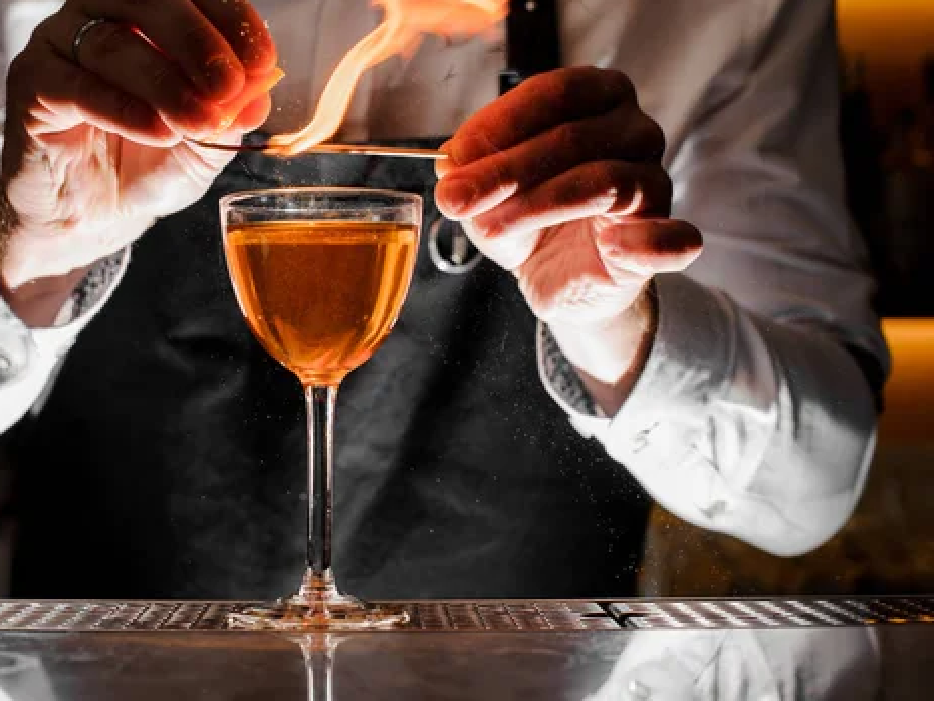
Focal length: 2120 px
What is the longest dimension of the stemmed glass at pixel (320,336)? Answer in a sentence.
I'd say 0.156 m.
